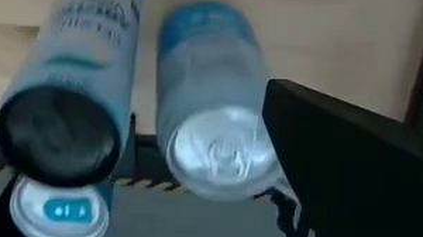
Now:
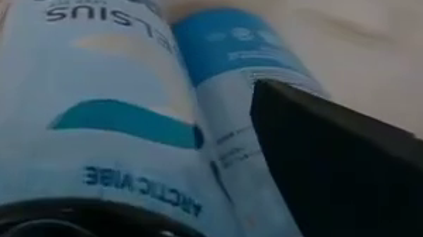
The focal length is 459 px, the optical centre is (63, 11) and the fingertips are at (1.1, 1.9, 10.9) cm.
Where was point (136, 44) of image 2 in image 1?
[87, 39]
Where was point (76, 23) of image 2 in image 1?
[63, 28]
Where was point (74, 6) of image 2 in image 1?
[64, 20]
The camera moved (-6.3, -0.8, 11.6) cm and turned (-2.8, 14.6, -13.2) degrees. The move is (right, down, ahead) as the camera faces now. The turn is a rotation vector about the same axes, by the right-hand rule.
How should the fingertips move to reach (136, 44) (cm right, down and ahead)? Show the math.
Same point in image 1: (87, 39)
Lens distortion: small
Without the rotation = (87, 39) rotated by (2.8, -14.6, 13.2) degrees = (-35, 8)
Shift in x = -35 - 136 = -171 px
Pixels from centre = -35 - 63 = -98 px
Depth = (focal length · move right - pixels from centre · move ahead) / shift = (459 · (-6.3) - (-98) · 11.6) / (-171) = (-2891.7 - (-1136.8)) / (-171) = -1754.9 / (-171) = 10.3 cm
Right of the camera = (x - centre x) · depth / focal length = (136 - 63) · 10.3 / 459 = 1.6 cm
Down from the camera = (y - centre y) · depth / focal length = (44 - 11) · 10.3 / 459 = 0.7 cm
From the fingertips = (right, down, depth) - fingertips = (1.6, 0.7, 10.3) - (1.1, 1.9, 10.9) = (0.5, -1.2, -0.6) cm
Would the fingertips close on that exact spot? maybe
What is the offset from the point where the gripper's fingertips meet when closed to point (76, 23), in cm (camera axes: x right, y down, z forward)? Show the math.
Same point in image 1: (63, 28)
Lens distortion: small
Without the rotation = (63, 28) rotated by (2.8, -14.6, 13.2) degrees = (-57, -8)
Shift in x = -57 - 76 = -133 px
Pixels from centre = -57 - 63 = -120 px
Depth = (focal length · move right - pixels from centre · move ahead) / shift = (459 · (-6.3) - (-120) · 11.6) / (-133) = (-2891.7 - (-1392)) / (-133) = -1499.7 / (-133) = 11.3 cm
Right of the camera = (x - centre x) · depth / focal length = (76 - 63) · 11.3 / 459 = 0.3 cm
Down from the camera = (y - centre y) · depth / focal length = (23 - 11) · 11.3 / 459 = 0.3 cm
From the fingertips = (right, down, depth) - fingertips = (0.3, 0.3, 11.3) - (1.1, 1.9, 10.9) = (-0.8, -1.6, 0.4) cm
Would the fingertips close on that exact spot? maybe
